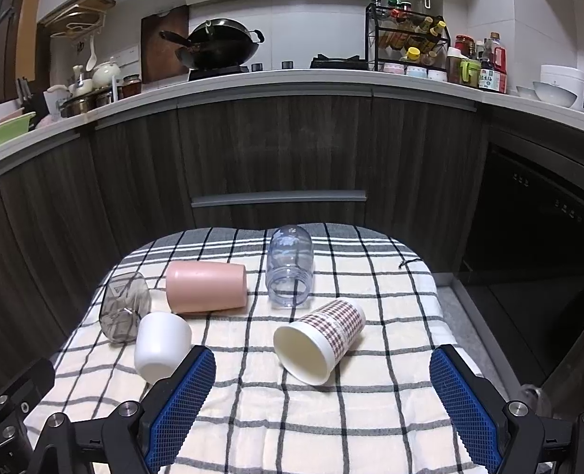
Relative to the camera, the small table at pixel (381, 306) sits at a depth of 37.9 centimeters.
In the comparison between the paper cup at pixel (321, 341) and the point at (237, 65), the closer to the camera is the paper cup at pixel (321, 341).
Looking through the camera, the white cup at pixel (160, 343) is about 26.5 centimeters away.
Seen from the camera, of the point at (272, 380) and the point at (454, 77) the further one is the point at (454, 77).
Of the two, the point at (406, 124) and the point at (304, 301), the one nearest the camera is the point at (304, 301).
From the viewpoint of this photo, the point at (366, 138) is 82.7 centimeters away.
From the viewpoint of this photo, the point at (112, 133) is 82.0 centimeters away.
